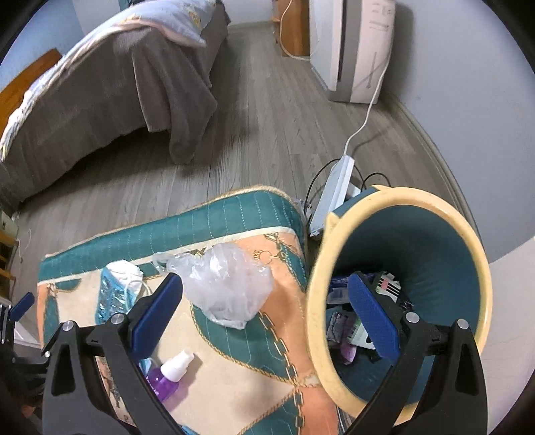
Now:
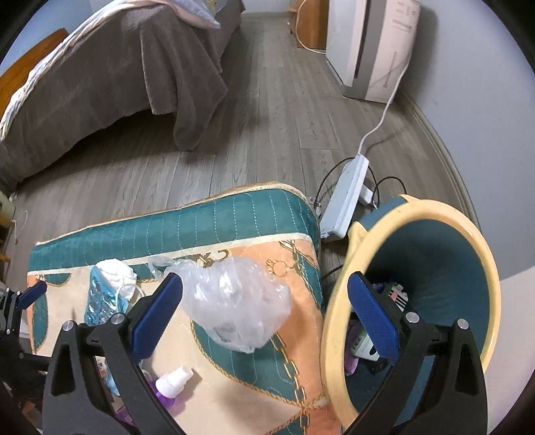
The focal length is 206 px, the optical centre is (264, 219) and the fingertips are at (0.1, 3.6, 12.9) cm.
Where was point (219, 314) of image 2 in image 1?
[211, 293]
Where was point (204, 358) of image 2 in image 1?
[203, 342]
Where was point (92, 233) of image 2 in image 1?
[100, 240]
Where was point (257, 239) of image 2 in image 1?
[245, 233]
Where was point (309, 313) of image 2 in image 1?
[294, 295]
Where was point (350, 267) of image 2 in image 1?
[323, 252]
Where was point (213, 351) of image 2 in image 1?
[210, 333]
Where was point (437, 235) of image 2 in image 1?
[417, 221]
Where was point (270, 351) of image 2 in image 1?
[260, 331]
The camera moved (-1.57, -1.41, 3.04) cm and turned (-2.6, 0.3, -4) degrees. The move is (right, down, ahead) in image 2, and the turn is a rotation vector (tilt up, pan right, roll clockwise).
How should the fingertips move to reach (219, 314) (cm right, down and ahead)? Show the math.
Match in image 1: (211, 293)
Lens distortion: too large to triangulate
Depth ≈ 11.9 cm
Right of the camera ≈ -2.9 cm
Down from the camera ≈ 6.1 cm
Offset = (right, down, depth) - fingertips = (-2.9, 6.1, 11.9) - (0.1, 3.6, 12.9) = (-3.0, 2.5, -1.0) cm
Would closing now pinch that exact spot? no
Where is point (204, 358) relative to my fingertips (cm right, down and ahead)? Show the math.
Match in image 1: (203, 342)
Lens distortion: too large to triangulate
Depth ≈ 14.7 cm
Right of the camera ≈ -5.4 cm
Down from the camera ≈ 12.4 cm
Offset = (right, down, depth) - fingertips = (-5.4, 12.4, 14.7) - (0.1, 3.6, 12.9) = (-5.5, 8.8, 1.8) cm
Would closing now pinch that exact spot? no
